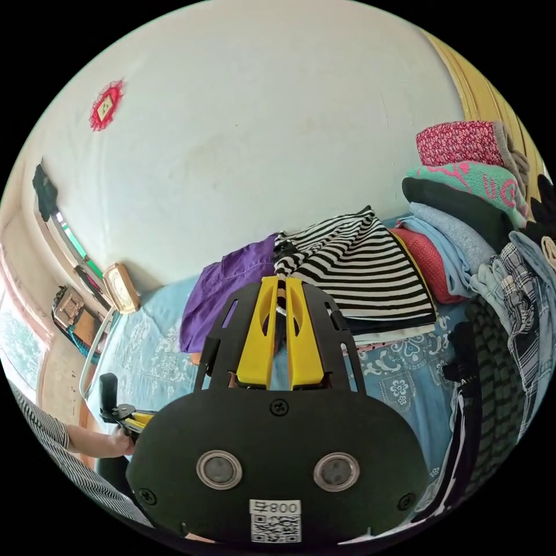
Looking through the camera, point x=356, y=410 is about 4.2 centimetres away.
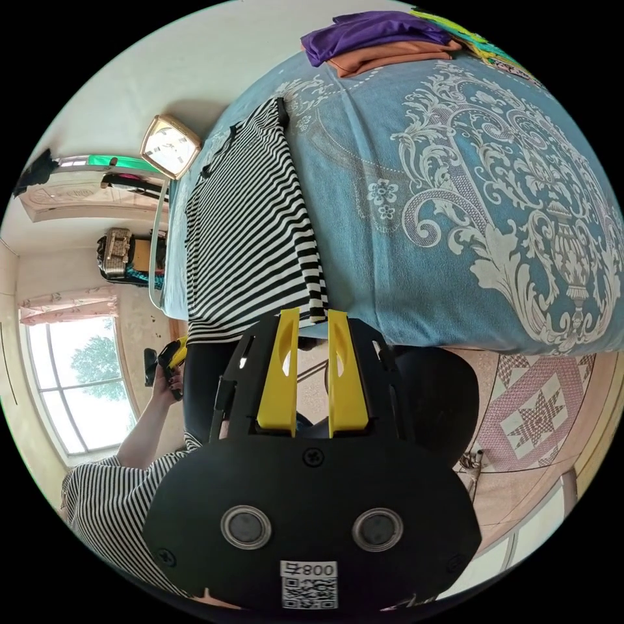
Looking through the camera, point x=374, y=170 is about 16.6 centimetres away.
